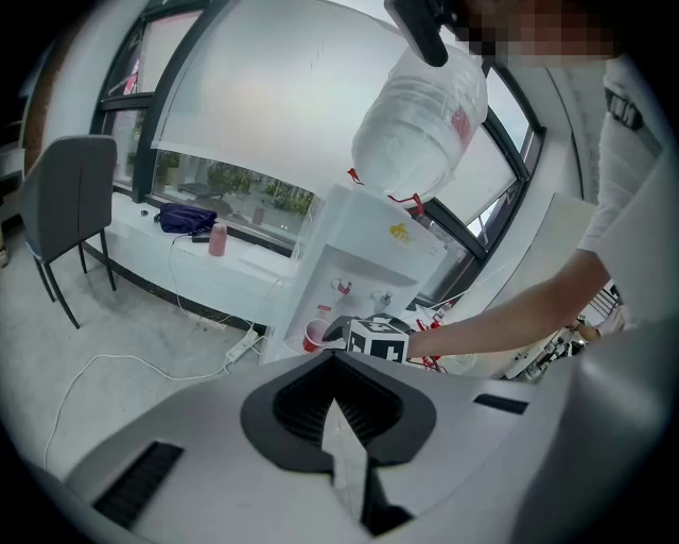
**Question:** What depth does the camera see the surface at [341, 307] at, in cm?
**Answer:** 38.2 centimetres.

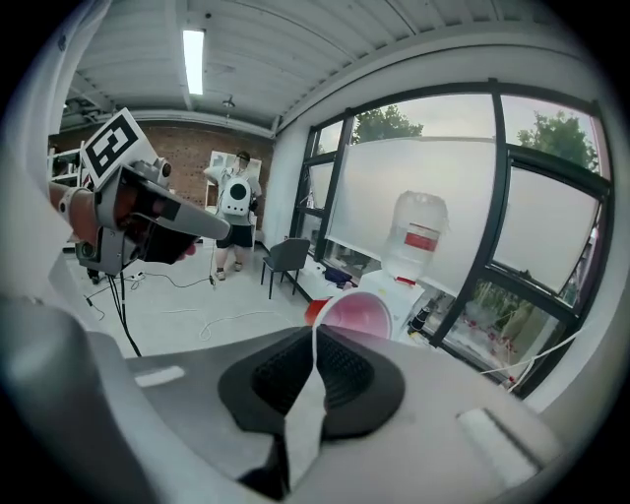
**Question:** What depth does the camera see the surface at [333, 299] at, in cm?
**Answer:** 10.9 centimetres.

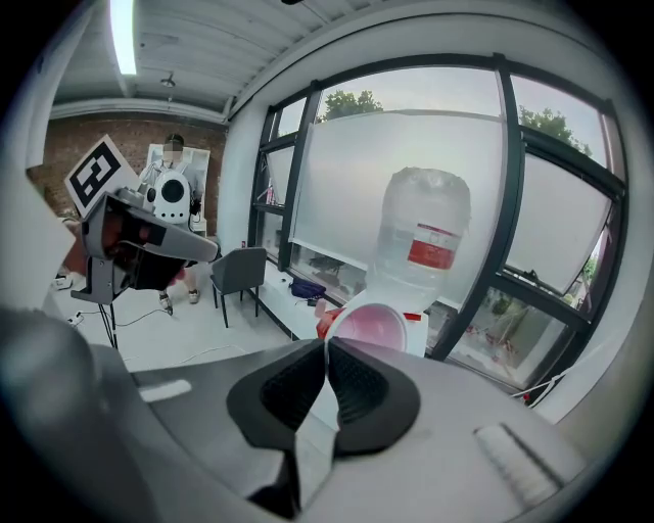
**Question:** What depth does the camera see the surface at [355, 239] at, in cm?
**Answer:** 119.7 centimetres.

